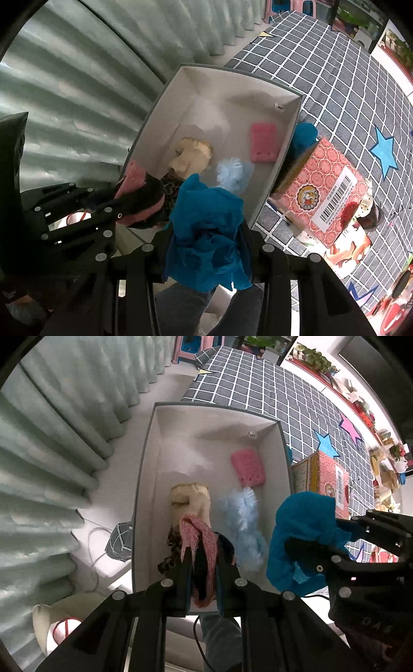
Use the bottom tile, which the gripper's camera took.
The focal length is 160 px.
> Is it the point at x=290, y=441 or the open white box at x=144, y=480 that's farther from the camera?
point at x=290, y=441
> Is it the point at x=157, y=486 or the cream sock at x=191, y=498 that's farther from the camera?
point at x=157, y=486
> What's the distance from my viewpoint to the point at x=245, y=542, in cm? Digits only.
22.7
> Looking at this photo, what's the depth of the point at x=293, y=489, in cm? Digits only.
20.1
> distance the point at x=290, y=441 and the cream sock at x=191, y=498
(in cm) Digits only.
30.0
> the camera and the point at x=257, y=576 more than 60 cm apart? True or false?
False.
